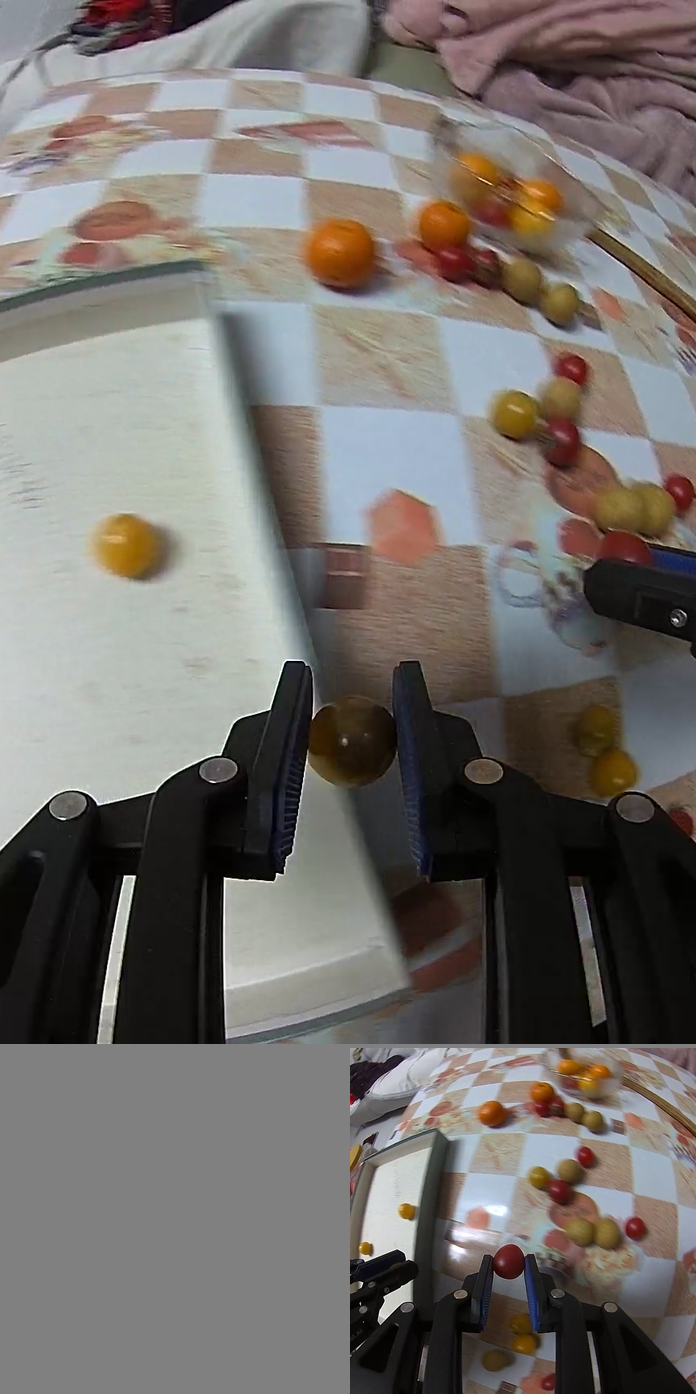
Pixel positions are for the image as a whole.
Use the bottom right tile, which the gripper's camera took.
In this picture, how far from the camera is the table at (656,1180)? No need to be exact. Reply in plain English.
It's roughly 6 inches from the lens.
Tell me how far it is between the red tomato at (508,1261) and the table at (656,1180). No need to be exact. Reply in plain English.
roughly 7 inches
Across, is the red tomato at (508,1261) bigger than 0.41 inches? Return a boolean.
True
